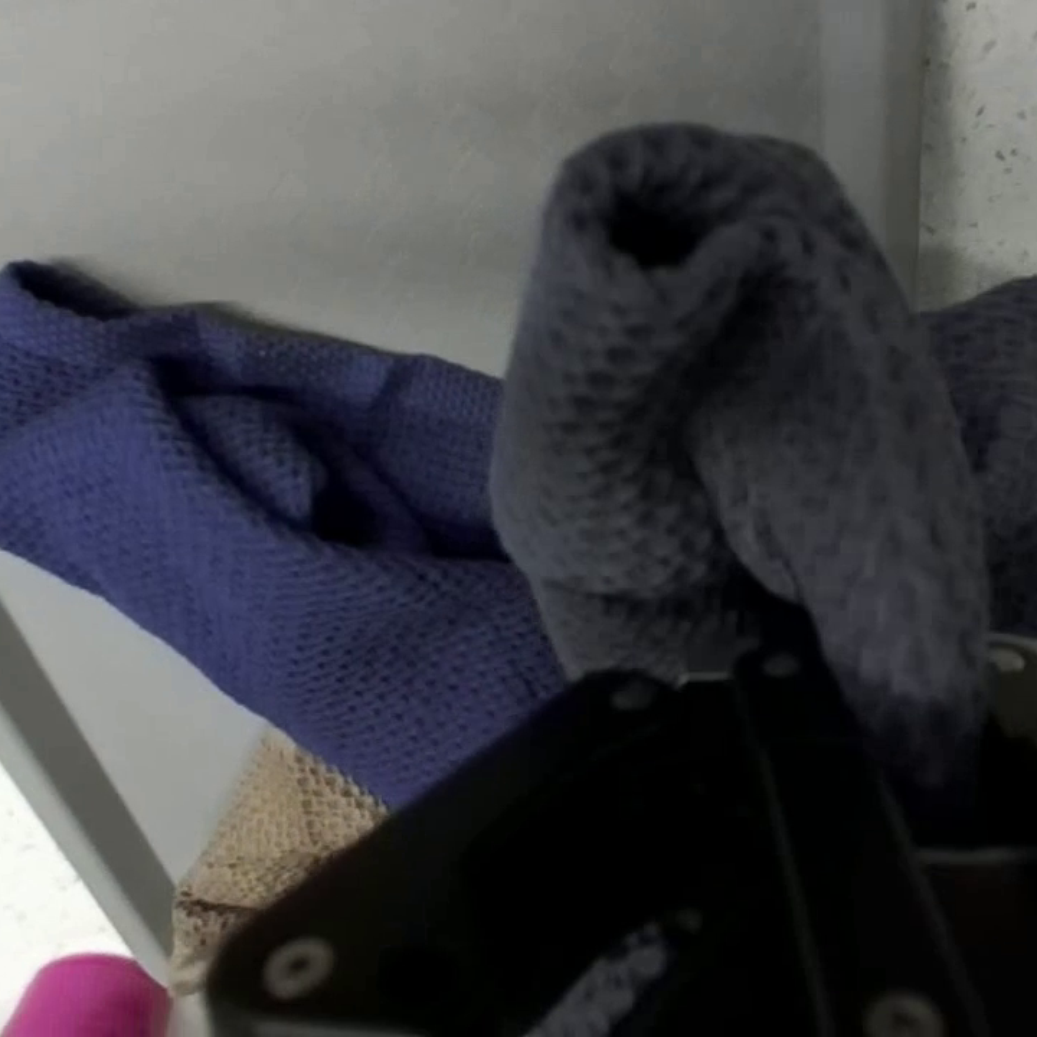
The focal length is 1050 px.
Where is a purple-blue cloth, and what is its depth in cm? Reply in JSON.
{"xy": [225, 465], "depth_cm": 25.6}
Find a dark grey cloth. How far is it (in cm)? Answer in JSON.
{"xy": [949, 473], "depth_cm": 11.9}
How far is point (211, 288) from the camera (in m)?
0.280
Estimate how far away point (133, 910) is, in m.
0.398
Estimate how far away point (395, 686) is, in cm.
28.1
